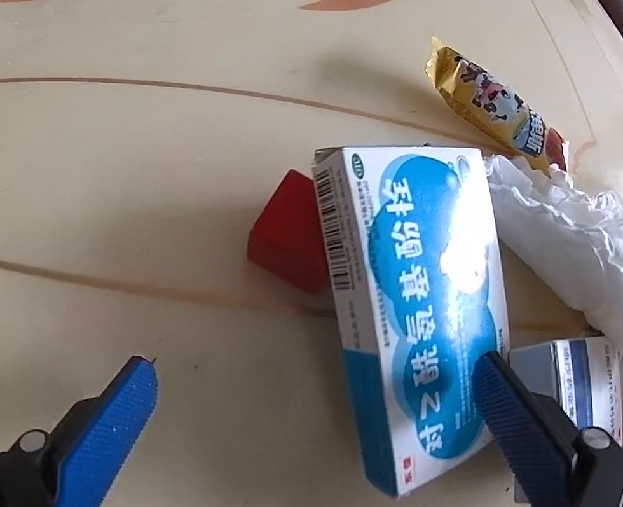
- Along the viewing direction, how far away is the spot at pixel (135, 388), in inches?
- 3.8 inches.
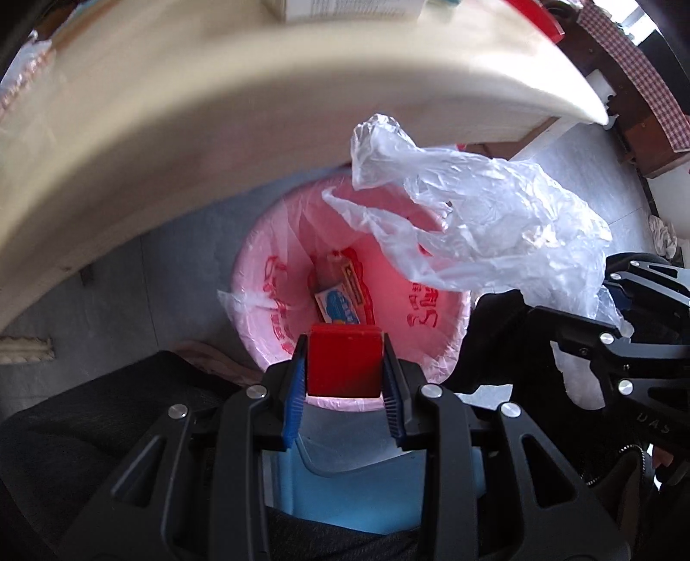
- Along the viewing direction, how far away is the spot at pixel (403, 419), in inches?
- 2.7 inches.
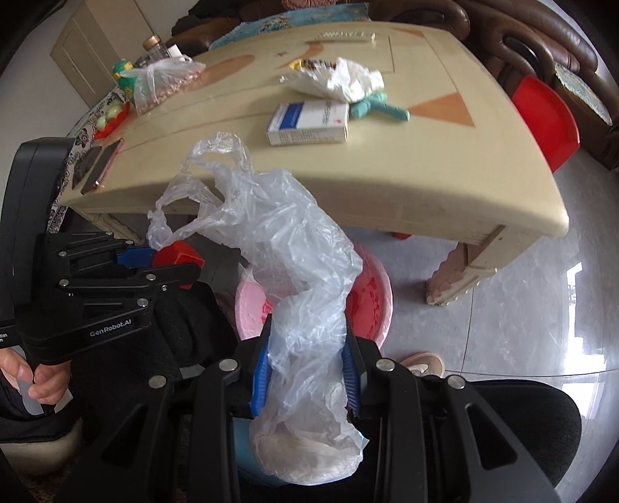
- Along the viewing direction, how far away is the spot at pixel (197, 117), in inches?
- 13.3 inches.
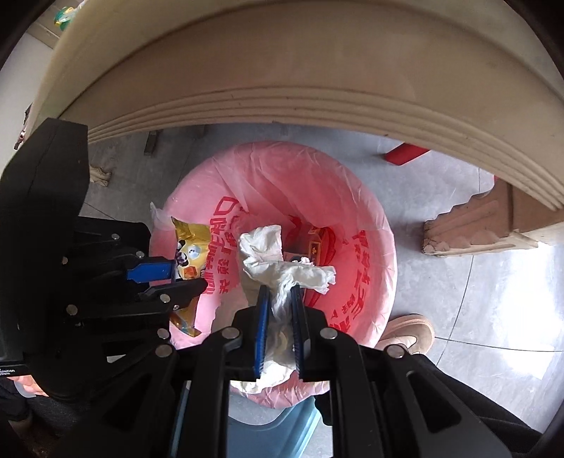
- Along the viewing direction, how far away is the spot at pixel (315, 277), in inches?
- 5.2 inches.
